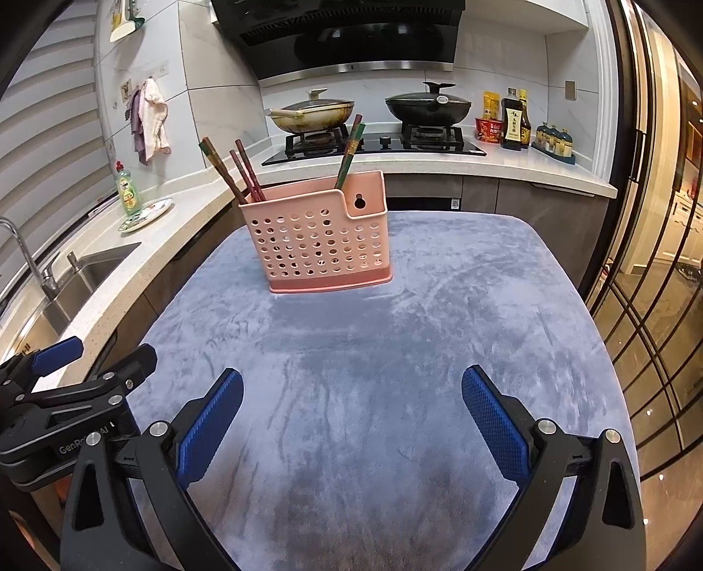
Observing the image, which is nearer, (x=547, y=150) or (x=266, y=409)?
(x=266, y=409)

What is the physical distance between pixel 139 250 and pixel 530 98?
65.29 inches

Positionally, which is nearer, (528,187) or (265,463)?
(265,463)

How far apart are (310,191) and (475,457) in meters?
0.369

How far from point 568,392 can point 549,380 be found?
0.091 feet

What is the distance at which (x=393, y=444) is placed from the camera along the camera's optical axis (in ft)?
0.705

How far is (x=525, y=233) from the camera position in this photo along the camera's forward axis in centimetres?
45.4

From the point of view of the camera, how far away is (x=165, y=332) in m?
0.359

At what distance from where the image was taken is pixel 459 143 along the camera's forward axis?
80.4 centimetres

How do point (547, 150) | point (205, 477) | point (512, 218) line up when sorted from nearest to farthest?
1. point (205, 477)
2. point (512, 218)
3. point (547, 150)

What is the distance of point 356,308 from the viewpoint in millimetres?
353

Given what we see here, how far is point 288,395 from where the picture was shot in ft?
0.875

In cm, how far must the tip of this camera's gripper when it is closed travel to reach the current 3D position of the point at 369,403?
14.0

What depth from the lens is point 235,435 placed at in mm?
233

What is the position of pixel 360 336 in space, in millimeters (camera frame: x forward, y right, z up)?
(317, 8, -48)

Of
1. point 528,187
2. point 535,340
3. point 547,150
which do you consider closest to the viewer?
point 535,340

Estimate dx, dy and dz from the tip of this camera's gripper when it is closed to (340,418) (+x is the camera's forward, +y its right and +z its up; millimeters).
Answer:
(113, -14, -81)

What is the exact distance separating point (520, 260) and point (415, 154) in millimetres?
518

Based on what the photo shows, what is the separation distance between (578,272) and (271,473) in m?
1.243

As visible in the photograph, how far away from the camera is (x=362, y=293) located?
37.4 cm

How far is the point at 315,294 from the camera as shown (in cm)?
38.5

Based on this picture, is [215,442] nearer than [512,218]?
Yes

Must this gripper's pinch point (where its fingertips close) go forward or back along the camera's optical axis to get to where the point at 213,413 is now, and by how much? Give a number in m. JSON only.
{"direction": "back", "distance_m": 0.044}

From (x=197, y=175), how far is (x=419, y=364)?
0.907m

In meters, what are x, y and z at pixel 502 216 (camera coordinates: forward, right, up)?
(0.509, 0.323, 0.171)

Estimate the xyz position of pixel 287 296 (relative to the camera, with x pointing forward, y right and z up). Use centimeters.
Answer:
(39.1, -9.6, -0.2)

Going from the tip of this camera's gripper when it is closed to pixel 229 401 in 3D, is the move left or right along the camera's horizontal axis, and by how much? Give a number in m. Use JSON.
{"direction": "left", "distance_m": 0.053}
